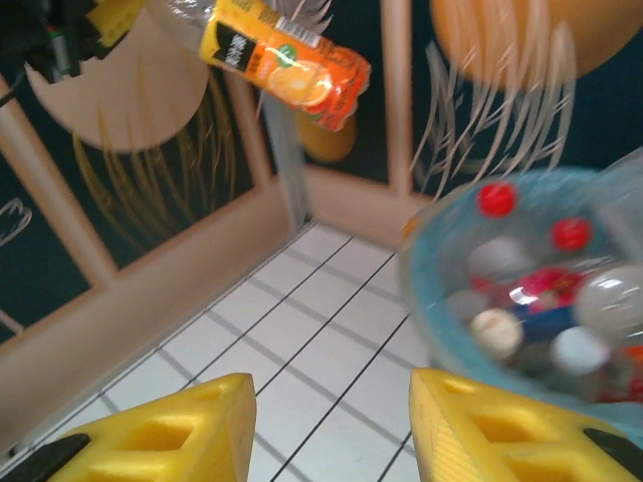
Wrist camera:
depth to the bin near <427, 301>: 10.7 in
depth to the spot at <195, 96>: 25.8 in
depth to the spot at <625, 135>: 17.7 in
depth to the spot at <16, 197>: 20.1 in
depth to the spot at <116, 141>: 22.9 in
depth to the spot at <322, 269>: 29.5 in
